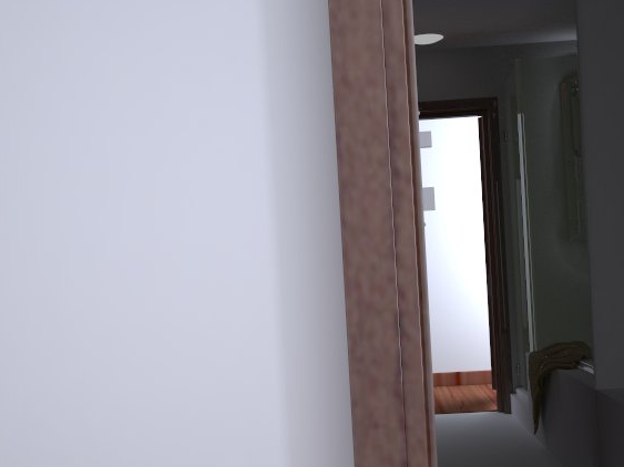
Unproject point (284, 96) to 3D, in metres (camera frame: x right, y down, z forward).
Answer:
(-0.03, -0.15, 1.13)

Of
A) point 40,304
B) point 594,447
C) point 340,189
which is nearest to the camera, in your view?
point 340,189

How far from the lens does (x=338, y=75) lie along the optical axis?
1.07 meters

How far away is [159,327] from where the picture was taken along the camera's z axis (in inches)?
44.3

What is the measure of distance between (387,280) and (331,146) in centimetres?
17

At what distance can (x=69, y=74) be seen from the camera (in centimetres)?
114

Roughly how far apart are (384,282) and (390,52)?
9.8 inches

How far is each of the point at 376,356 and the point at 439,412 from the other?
8.94ft

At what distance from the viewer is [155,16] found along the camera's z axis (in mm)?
1140

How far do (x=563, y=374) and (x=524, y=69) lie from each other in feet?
3.80

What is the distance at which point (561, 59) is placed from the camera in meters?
3.72

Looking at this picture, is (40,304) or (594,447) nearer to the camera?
(40,304)

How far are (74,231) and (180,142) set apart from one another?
0.16 m

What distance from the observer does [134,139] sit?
3.73ft

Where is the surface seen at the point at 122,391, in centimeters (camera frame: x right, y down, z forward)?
(-22, 18, 113)

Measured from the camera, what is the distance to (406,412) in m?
1.06

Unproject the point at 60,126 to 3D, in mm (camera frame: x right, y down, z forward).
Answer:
(-289, -122, 1143)

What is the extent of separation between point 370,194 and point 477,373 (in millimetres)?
2747

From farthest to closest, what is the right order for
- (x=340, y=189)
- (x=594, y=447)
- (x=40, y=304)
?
1. (x=594, y=447)
2. (x=40, y=304)
3. (x=340, y=189)

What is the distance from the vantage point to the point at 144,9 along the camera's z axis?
44.9 inches

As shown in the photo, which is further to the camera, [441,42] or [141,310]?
[441,42]

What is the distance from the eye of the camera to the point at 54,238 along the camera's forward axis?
1.14 meters
